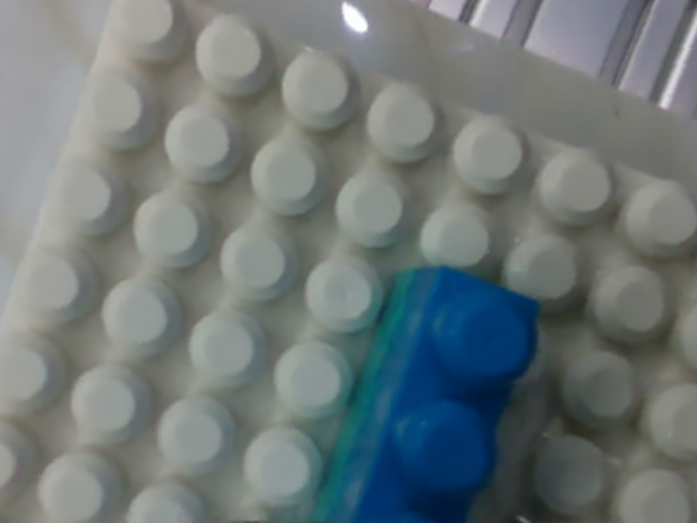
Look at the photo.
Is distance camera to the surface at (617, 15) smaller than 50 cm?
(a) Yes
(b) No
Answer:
a
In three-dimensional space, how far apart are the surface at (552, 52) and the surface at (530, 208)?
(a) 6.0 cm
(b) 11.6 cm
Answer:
b
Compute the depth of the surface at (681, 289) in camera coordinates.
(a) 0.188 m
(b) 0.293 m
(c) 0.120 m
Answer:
b
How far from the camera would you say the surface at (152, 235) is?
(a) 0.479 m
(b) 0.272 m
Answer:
b
